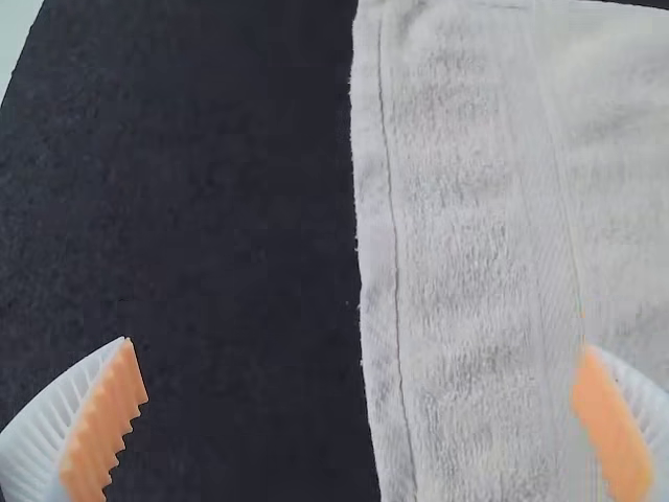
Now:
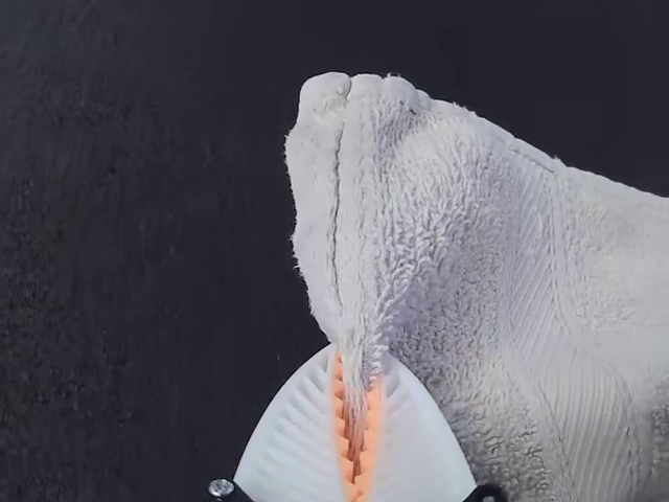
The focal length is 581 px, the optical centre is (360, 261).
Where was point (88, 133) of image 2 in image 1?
[186, 154]
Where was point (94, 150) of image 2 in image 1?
[193, 169]
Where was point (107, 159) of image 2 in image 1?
[204, 177]
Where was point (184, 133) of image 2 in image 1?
[270, 155]
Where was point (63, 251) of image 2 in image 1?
[168, 253]
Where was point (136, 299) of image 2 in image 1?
[231, 292]
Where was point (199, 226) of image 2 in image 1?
[284, 233]
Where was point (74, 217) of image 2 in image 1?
[177, 225]
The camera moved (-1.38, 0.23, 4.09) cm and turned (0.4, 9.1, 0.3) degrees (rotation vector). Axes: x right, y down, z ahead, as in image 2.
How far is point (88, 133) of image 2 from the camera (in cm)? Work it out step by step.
Same point in image 1: (186, 154)
Lens distortion: too large to triangulate
Depth by eye ≈ 18.5 cm
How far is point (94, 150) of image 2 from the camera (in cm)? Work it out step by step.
Same point in image 1: (193, 169)
Lens distortion: too large to triangulate
Depth by eye ≈ 18.3 cm
